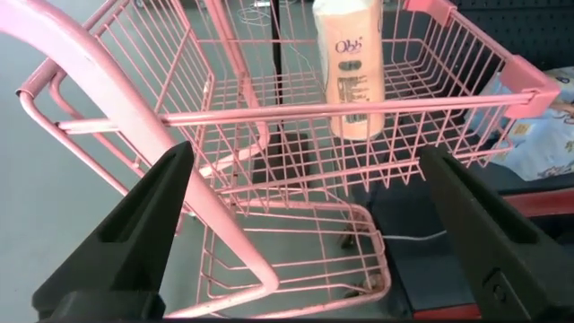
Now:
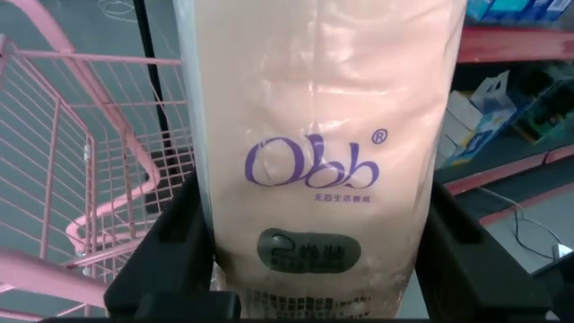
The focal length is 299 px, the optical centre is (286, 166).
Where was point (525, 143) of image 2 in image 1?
out of view
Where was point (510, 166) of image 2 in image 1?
out of view
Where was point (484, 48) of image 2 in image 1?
out of view
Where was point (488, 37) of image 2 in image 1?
out of view
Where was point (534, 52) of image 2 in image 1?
out of view
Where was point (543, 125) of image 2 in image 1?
out of view
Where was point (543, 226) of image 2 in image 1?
out of view
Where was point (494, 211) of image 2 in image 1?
out of view
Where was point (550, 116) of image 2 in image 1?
out of view
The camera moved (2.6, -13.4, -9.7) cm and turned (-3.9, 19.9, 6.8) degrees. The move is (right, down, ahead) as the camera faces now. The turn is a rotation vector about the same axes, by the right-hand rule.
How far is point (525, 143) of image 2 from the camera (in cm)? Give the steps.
Match in image 1: out of view, so can't triangulate
Estimated depth: about 103.0 cm
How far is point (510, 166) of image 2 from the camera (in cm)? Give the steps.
Match in image 1: out of view, so can't triangulate
Estimated depth: about 94.0 cm
